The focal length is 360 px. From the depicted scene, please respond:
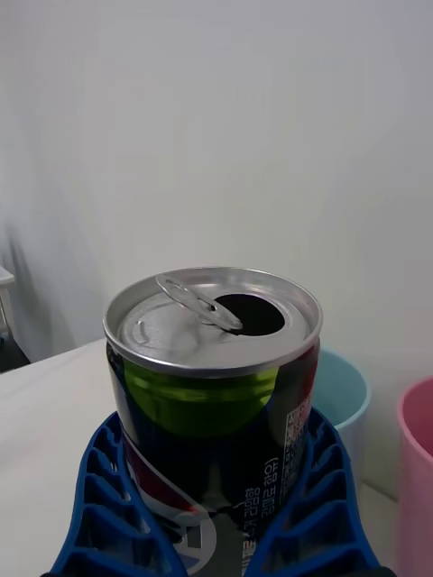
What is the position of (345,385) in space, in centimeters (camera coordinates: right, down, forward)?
(13.5, 9.5, 35.7)

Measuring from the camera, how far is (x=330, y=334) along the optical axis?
46.8 cm

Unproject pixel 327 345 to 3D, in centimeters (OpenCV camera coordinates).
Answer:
(15.4, 7.3, 47.5)

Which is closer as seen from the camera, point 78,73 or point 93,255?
point 78,73

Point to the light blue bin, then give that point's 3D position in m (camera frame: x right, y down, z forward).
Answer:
(347, 397), at (0.136, 0.107, 0.355)

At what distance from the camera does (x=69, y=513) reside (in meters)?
0.472

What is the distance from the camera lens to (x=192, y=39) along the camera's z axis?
1.716ft

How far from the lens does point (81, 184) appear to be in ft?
3.276

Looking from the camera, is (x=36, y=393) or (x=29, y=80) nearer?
(x=36, y=393)

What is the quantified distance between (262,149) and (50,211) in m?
1.076

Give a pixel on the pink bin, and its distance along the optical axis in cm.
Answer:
(417, 451), 23.5 cm

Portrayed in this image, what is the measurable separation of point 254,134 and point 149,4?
0.325 metres

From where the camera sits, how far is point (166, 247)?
0.730 metres

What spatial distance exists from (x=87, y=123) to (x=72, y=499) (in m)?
0.817

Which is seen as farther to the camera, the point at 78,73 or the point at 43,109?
the point at 43,109

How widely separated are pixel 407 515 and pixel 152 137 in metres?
0.669

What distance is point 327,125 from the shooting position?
15.58 inches

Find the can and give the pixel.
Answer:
(211, 397)

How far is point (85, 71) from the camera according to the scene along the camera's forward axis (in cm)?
81.6

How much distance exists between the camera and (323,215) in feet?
1.408
